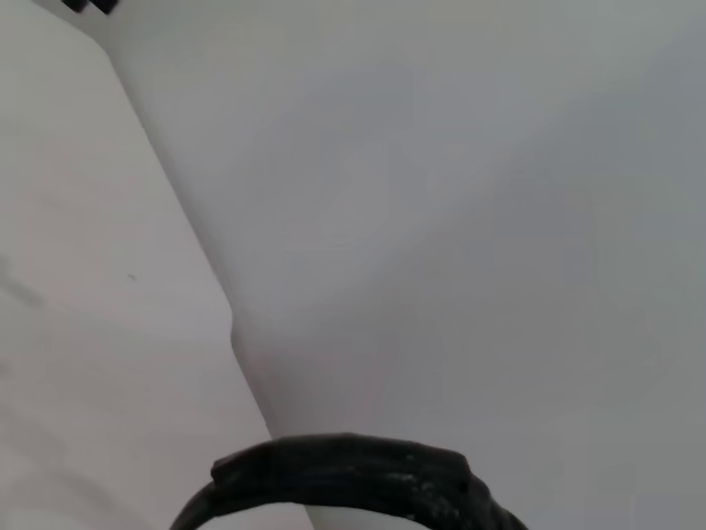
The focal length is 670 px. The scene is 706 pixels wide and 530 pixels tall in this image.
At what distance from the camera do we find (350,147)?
55.4cm

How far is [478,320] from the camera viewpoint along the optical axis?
45.6 cm

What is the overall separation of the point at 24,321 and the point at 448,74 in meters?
0.339

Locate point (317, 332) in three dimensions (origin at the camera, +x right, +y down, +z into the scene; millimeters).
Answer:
(-35, 53, 531)

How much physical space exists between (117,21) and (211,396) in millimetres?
536

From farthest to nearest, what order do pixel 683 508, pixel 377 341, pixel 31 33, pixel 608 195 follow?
pixel 31 33, pixel 377 341, pixel 608 195, pixel 683 508

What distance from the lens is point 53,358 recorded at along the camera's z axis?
0.378 meters

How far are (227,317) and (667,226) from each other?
343mm

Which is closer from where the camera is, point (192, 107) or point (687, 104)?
point (687, 104)

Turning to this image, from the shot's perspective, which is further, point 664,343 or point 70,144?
point 70,144

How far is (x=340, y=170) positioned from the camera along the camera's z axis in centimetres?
55.4

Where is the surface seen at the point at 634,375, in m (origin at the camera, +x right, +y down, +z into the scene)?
(0.160, 0.064, 0.393)

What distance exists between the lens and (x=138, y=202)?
587 millimetres

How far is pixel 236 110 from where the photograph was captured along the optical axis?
0.645m

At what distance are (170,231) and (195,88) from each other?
177 mm

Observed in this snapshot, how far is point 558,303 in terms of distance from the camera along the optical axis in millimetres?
427

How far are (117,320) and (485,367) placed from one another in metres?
0.247

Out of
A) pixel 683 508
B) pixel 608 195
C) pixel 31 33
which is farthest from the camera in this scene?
pixel 31 33

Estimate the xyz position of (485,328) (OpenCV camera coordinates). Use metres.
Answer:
(0.085, 0.042, 0.452)

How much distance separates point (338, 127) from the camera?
0.566 meters

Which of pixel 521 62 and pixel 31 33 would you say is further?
pixel 31 33

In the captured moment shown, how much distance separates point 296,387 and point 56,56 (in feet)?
1.388

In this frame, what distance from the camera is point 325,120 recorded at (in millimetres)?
576
